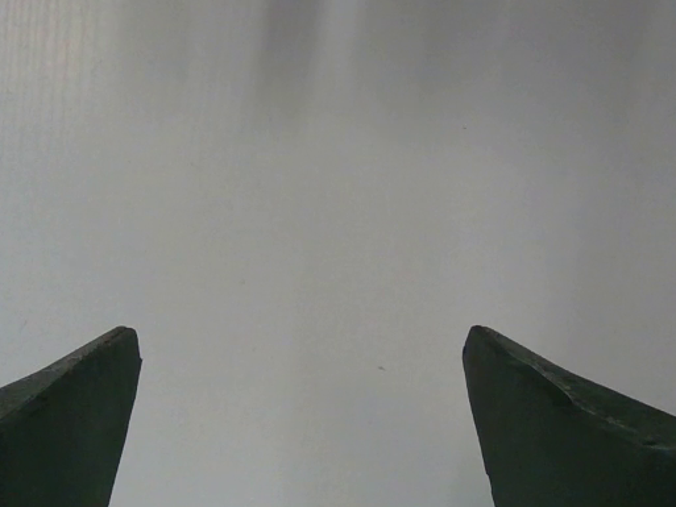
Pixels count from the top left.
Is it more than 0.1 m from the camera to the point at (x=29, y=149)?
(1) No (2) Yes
2
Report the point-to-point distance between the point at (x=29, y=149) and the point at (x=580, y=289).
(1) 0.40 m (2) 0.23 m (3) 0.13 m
2
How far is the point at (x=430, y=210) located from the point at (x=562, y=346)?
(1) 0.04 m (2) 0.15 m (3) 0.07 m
3
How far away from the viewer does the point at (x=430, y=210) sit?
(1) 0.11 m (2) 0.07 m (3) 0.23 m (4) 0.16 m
3
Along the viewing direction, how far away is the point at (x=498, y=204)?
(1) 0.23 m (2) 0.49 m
1
